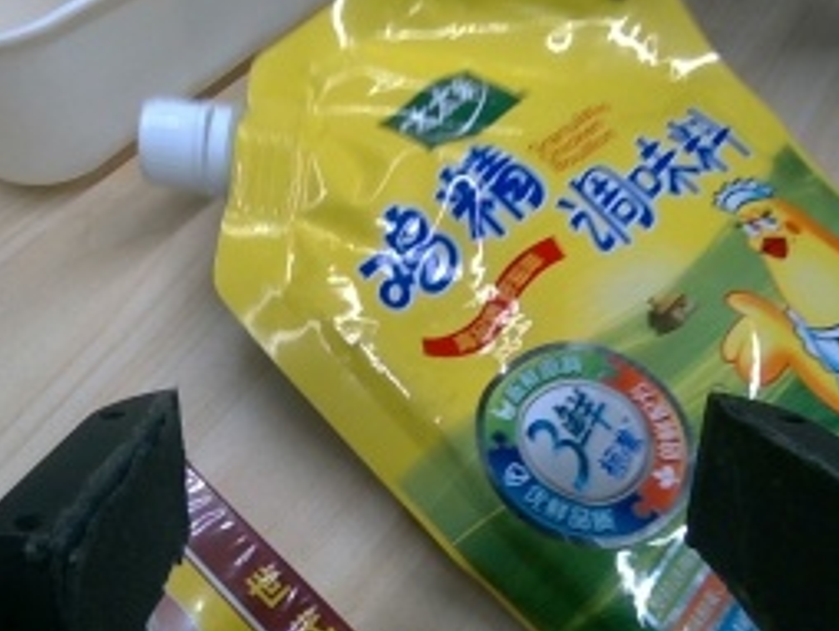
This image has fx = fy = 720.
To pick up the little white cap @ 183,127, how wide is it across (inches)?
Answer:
0.9 in
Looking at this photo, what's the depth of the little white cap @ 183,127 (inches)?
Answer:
6.7 in
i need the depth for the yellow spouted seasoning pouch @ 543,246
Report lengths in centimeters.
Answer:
15.6 cm
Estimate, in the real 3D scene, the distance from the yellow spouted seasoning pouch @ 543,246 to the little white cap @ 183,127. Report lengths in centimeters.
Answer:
8.9 cm
